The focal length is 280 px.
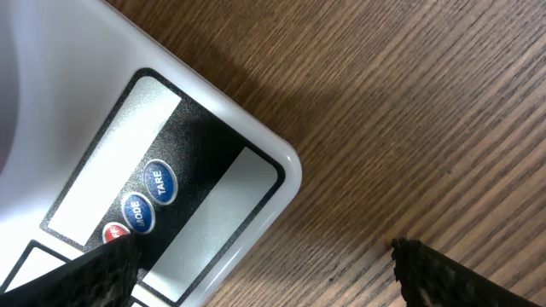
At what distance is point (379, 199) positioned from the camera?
102 mm

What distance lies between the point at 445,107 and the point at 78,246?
0.448 ft

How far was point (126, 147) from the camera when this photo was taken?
0.087 m

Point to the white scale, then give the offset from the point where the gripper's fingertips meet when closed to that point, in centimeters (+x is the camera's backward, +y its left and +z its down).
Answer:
(257, 182), offset (0.7, 0.4, -2.5)

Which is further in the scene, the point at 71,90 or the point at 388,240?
the point at 388,240

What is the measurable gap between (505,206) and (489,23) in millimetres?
64

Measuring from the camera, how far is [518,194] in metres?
0.097

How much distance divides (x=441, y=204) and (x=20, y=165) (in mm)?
144

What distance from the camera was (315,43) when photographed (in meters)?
0.097

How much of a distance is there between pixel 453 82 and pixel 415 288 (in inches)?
2.76

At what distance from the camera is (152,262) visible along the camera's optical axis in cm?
9.6

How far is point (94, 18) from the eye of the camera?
81 mm

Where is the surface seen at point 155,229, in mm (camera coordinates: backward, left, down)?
(-93, 40, 26)

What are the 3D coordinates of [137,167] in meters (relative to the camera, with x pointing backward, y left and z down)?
(-0.088, 0.044, 0.004)

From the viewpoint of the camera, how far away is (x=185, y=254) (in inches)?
3.74

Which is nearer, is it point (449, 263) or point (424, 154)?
point (449, 263)

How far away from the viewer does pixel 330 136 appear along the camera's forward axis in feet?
0.331
